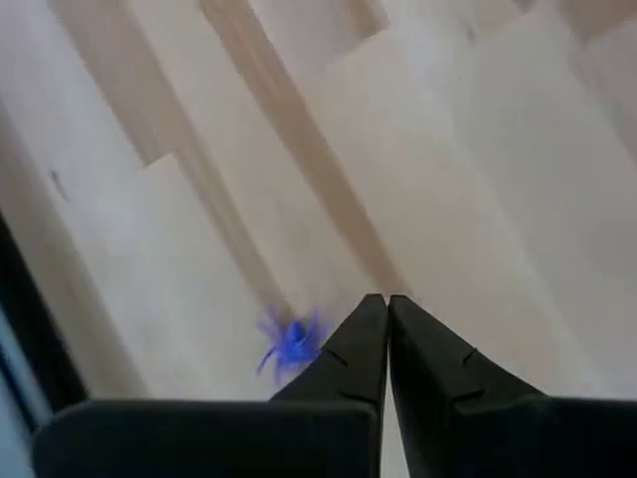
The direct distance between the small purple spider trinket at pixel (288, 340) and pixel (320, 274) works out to one inch.
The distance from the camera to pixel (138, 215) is seven inches.
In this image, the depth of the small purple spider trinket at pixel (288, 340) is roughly six inches.
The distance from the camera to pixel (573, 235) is six inches.
